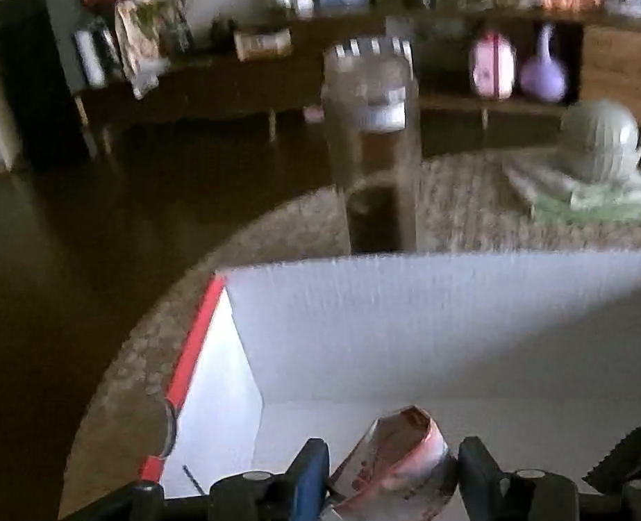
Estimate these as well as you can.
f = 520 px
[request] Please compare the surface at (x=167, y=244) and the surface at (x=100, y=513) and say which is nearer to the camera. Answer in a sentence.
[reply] The surface at (x=100, y=513) is in front.
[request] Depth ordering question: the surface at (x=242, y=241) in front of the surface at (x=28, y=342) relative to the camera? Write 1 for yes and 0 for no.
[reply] 1
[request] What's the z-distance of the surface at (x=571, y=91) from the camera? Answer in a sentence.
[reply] I'd estimate 152.0 centimeters.
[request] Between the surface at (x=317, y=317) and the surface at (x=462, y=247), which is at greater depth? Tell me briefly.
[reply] Probably the surface at (x=462, y=247).
